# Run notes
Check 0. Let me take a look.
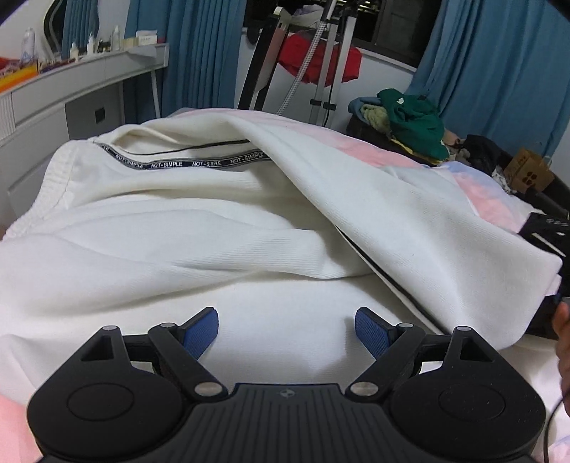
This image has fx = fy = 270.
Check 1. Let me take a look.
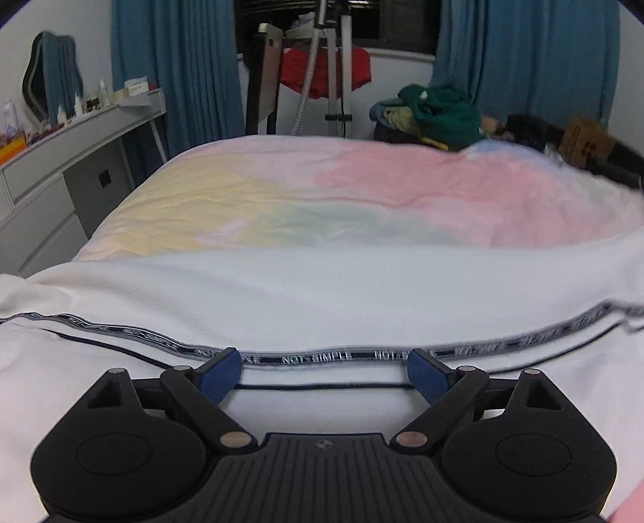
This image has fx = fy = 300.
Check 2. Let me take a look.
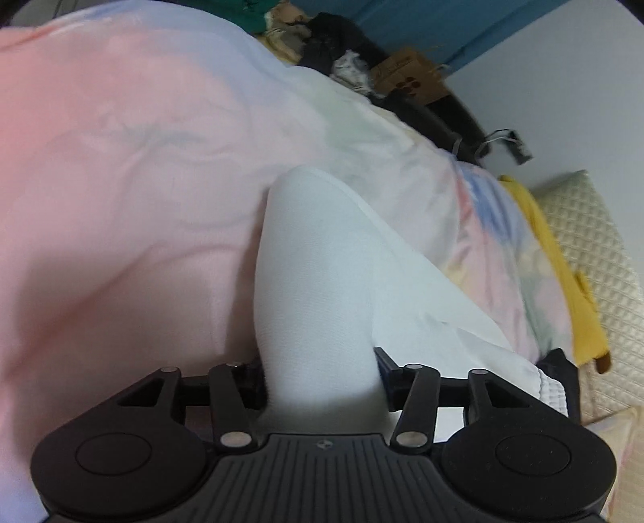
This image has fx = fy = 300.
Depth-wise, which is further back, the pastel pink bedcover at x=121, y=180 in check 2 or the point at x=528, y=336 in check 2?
the point at x=528, y=336 in check 2

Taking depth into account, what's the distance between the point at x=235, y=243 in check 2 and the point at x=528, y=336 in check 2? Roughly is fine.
0.6 m

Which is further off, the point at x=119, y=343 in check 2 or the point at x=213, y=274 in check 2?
the point at x=213, y=274 in check 2

